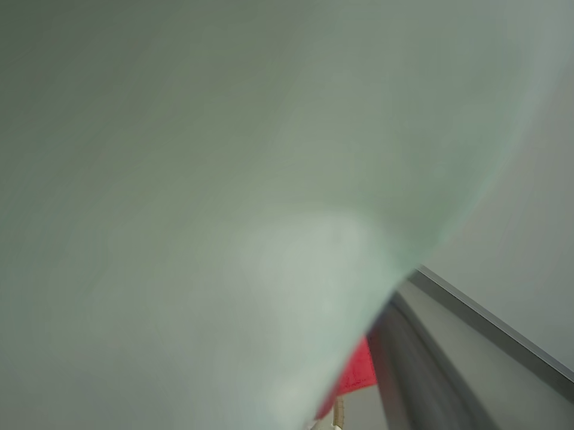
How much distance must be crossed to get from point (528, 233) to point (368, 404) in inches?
14.91

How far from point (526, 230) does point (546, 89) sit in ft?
0.699

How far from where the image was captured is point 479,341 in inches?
23.61

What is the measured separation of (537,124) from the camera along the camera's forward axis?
42.1 cm

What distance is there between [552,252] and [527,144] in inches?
6.98

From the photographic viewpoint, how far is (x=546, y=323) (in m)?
0.522

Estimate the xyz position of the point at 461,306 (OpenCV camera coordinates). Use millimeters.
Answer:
(352, 185, 614)

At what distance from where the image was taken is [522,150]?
0.444 metres

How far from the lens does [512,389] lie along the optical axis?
1.895 ft

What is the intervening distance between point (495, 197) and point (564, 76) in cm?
18.8

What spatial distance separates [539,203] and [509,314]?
0.225 m

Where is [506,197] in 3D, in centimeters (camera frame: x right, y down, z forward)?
(34.8, -2.8, 48.2)

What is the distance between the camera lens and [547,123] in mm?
414

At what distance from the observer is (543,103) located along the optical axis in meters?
0.406

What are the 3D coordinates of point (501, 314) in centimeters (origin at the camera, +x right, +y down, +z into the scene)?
(40.1, 18.6, 56.6)

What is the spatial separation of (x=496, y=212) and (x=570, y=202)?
9.3 cm

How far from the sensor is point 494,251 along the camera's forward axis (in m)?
0.529

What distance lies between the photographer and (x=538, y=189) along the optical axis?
1.482ft
